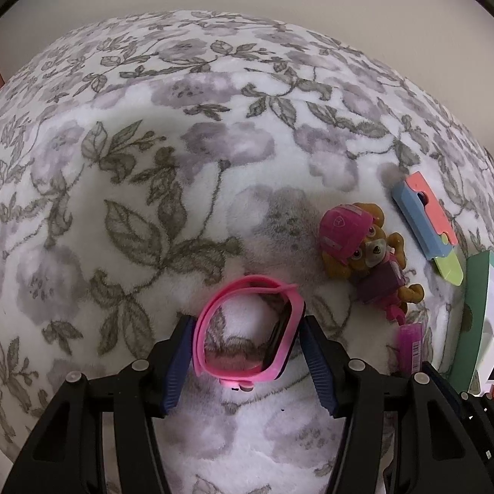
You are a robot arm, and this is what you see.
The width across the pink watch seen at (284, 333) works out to 4.9 cm.
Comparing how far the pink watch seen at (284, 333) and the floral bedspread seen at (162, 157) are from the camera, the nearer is the pink watch.
